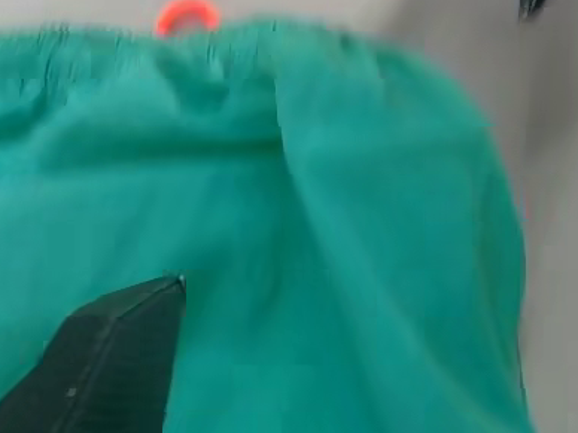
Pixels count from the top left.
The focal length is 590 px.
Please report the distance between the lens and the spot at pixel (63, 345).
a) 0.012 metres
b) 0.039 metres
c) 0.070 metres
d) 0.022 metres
c
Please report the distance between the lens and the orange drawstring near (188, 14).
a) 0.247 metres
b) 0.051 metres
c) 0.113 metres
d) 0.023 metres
a
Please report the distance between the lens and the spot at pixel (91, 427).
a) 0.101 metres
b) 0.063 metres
b
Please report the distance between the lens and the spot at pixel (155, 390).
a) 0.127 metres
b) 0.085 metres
b
